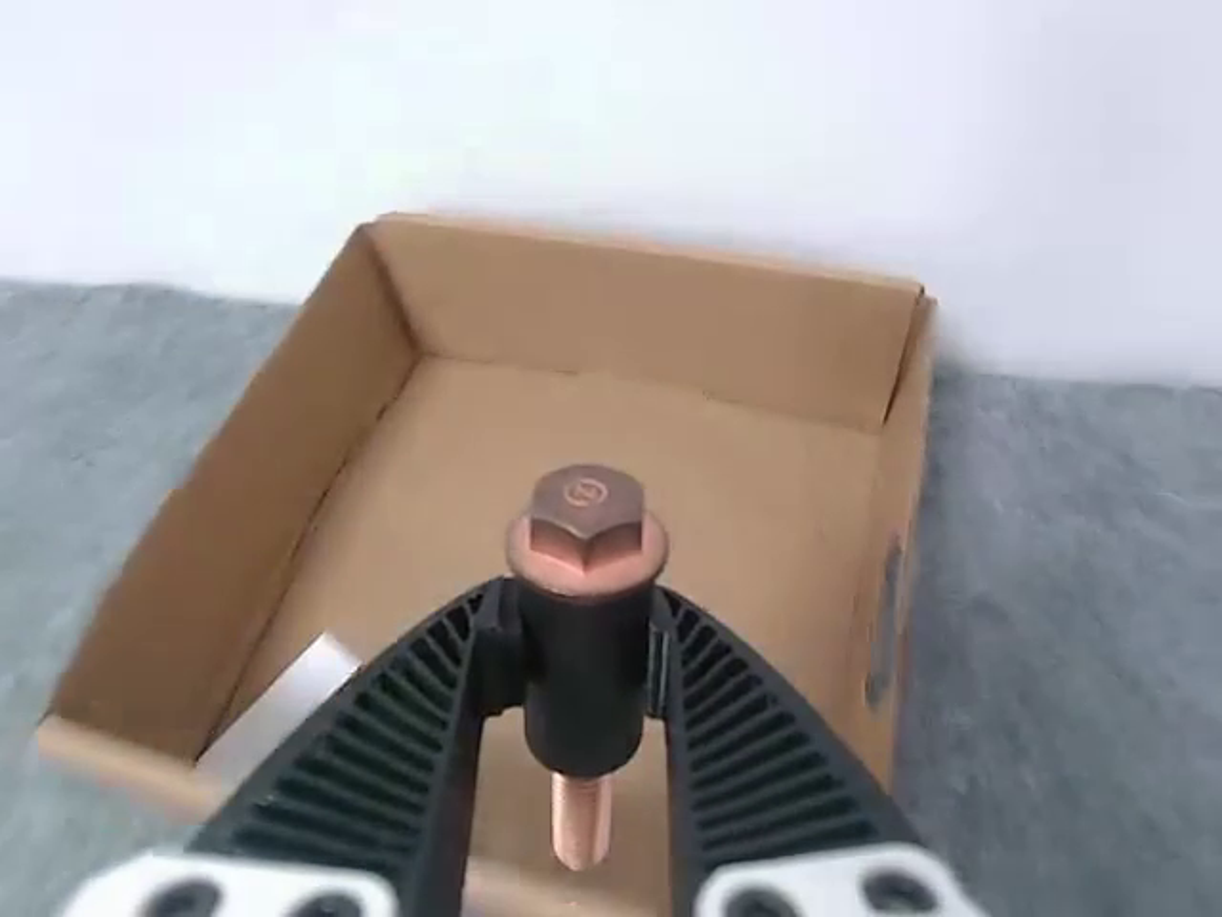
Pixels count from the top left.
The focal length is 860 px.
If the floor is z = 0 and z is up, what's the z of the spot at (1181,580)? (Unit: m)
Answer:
0.000 m.
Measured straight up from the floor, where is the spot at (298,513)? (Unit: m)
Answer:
0.020 m.
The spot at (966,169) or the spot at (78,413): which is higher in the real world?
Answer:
The spot at (966,169).
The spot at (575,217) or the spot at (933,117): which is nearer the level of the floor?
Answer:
The spot at (575,217).
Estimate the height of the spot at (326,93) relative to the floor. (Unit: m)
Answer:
0.099 m.
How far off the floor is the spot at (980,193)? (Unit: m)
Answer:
0.078 m.
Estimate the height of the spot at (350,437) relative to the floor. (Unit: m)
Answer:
0.018 m.
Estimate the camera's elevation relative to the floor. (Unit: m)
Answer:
0.258 m.
